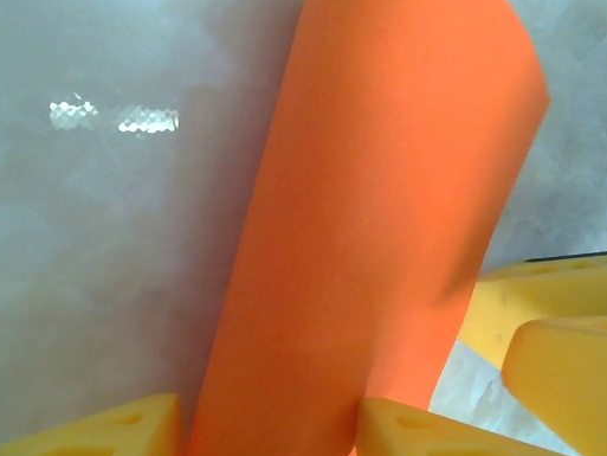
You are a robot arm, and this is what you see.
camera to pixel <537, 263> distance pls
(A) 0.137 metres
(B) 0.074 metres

A

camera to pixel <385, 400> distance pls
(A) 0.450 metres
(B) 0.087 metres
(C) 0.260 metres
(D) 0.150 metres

B

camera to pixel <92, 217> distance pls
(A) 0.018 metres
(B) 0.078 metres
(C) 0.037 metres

B

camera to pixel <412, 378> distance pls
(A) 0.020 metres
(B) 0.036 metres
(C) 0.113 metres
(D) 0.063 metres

C

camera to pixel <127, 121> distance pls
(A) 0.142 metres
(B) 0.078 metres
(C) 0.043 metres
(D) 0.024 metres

B

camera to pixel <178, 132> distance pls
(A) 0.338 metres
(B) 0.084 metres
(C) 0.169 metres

B

